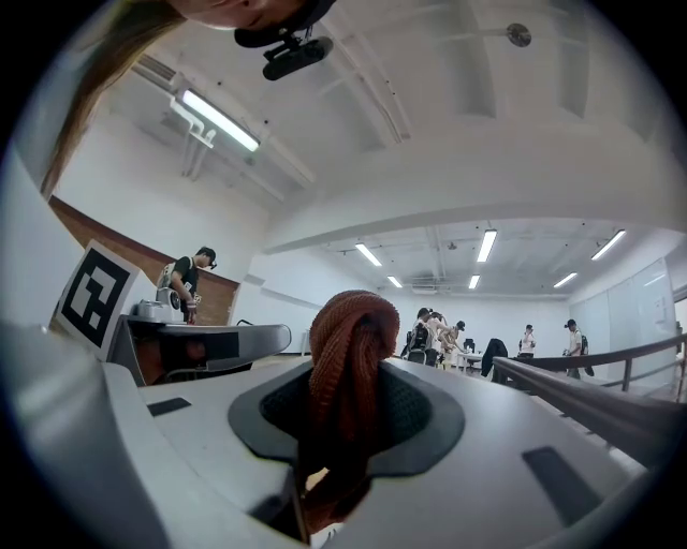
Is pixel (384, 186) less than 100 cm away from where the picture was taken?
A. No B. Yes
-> A
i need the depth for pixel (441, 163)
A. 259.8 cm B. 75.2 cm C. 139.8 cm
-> C
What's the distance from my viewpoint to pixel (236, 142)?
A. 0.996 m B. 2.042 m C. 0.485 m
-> B
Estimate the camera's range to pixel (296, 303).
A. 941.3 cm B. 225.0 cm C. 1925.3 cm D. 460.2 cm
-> D
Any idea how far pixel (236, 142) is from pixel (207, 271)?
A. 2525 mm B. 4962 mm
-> A
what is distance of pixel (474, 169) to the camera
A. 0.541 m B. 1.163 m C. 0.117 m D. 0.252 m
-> B
